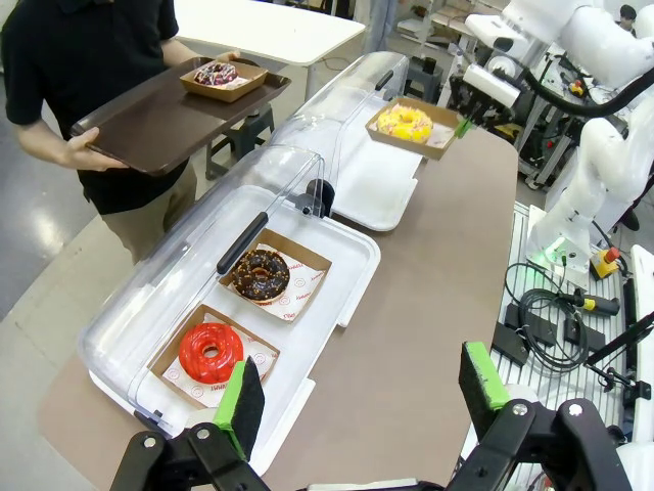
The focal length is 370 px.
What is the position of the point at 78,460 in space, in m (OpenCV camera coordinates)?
(-0.355, 0.300, 0.382)

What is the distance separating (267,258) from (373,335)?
211mm

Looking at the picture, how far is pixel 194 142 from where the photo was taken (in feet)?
1.653

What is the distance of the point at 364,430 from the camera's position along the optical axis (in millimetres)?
487

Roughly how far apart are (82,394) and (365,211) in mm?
596

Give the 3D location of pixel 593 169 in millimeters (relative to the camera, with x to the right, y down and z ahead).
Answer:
(672, -206, 749)

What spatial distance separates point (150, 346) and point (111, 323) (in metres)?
0.073

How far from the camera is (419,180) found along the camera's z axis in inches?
31.77

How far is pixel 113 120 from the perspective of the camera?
525 mm

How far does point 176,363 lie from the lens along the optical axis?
48.4 cm

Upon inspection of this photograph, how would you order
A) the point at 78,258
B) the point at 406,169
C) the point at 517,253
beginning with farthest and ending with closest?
1. the point at 78,258
2. the point at 517,253
3. the point at 406,169

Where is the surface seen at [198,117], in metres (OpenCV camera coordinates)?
(-0.206, -0.215, 0.547)

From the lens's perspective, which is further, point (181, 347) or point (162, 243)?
point (162, 243)

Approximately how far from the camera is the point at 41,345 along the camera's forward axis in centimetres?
119.0

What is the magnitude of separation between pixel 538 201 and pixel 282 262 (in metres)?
2.406

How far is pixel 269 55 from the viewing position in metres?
1.259

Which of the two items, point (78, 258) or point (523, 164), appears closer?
point (78, 258)

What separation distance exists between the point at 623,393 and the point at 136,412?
43.19 inches

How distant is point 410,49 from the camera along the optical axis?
9.943 feet

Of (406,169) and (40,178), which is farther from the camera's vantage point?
(40,178)

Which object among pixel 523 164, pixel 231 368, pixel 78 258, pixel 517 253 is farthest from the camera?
pixel 523 164

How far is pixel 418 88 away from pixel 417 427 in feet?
8.595

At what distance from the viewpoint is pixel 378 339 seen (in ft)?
1.882
